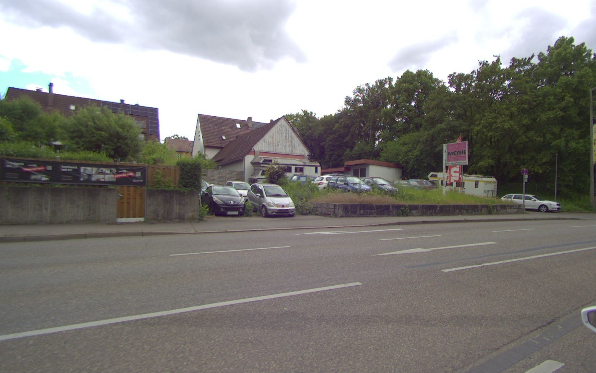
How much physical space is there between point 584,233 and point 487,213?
835 centimetres

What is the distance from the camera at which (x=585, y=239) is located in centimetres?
967

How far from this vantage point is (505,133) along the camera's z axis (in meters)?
33.9

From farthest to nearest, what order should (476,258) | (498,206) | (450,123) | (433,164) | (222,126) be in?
(222,126) > (433,164) > (450,123) > (498,206) > (476,258)

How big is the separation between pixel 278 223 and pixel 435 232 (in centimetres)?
579

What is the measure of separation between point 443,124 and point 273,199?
27572 millimetres

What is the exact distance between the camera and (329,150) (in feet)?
193

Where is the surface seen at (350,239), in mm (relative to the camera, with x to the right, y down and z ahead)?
(1445, 1407, 8760)

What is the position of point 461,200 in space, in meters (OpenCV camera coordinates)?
(10.58, 0.74, 20.05)

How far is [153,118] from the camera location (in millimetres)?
43305

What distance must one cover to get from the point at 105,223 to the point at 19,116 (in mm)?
18646

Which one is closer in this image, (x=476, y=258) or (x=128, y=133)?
(x=476, y=258)

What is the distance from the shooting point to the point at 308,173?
25.7 meters

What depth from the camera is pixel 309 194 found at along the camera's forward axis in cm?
1929

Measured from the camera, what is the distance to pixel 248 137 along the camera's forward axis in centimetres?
3588

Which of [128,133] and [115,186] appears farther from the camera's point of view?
[128,133]

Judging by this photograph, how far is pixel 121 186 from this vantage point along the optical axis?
11517mm

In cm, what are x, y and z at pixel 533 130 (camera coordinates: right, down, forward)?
(2421, -586, 3176)

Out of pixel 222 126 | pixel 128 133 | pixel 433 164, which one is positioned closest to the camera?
pixel 128 133

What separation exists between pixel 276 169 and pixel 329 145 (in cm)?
3707

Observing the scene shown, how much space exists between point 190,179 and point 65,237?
536 cm

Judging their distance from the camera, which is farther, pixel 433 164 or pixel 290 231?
pixel 433 164

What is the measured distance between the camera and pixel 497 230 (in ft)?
37.9
